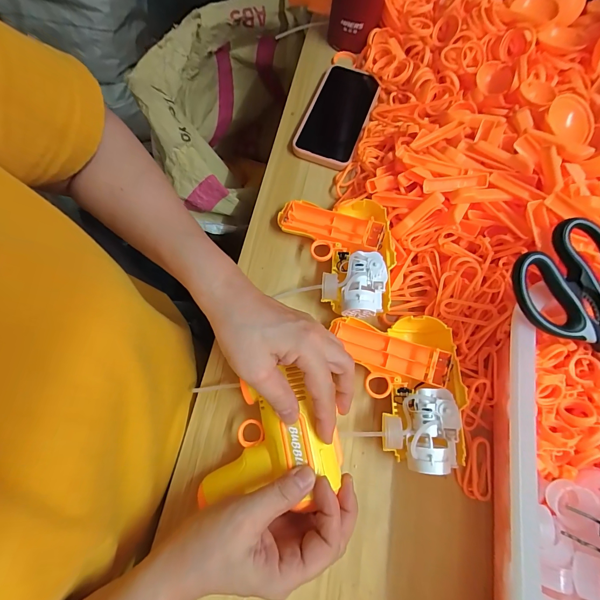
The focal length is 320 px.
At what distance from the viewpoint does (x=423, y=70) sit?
407 millimetres

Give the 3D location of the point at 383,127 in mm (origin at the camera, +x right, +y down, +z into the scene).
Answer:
(103, -213, 391)

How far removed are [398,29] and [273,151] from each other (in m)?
0.243

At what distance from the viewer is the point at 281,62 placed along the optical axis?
0.653 metres

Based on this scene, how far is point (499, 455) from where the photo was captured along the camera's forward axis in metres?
0.284

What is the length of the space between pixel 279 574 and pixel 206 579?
4.6 cm

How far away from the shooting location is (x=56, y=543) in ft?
0.550

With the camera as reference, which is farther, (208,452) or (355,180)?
(355,180)

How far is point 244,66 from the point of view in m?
0.670

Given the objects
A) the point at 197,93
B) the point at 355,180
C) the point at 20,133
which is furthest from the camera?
the point at 197,93

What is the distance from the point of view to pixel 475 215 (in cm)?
32.7

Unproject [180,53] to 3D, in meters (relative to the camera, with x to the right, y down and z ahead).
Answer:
(-0.190, -0.394, 0.505)

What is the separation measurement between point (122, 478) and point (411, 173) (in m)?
0.371

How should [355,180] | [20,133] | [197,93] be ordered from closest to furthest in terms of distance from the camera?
[20,133]
[355,180]
[197,93]

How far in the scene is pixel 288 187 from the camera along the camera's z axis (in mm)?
402

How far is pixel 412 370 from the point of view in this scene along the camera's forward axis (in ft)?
1.010

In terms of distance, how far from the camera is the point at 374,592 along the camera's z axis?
0.881 feet

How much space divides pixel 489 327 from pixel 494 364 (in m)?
0.037

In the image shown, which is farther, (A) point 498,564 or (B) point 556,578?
(A) point 498,564

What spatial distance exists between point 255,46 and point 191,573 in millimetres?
803

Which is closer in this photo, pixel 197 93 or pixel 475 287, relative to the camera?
pixel 475 287

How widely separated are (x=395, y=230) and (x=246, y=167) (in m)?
0.670

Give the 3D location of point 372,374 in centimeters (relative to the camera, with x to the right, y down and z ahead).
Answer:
(7.0, 7.1, 30.3)
